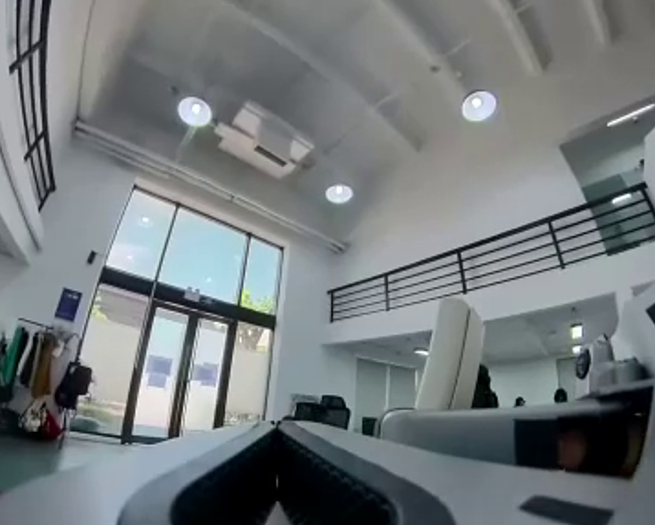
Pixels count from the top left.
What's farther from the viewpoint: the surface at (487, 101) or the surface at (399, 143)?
The surface at (399, 143).
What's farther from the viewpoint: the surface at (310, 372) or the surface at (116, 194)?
The surface at (310, 372).
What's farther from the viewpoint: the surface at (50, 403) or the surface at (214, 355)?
The surface at (214, 355).
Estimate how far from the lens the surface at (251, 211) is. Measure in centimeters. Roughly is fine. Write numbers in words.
Five hundred eighty-seven centimetres.
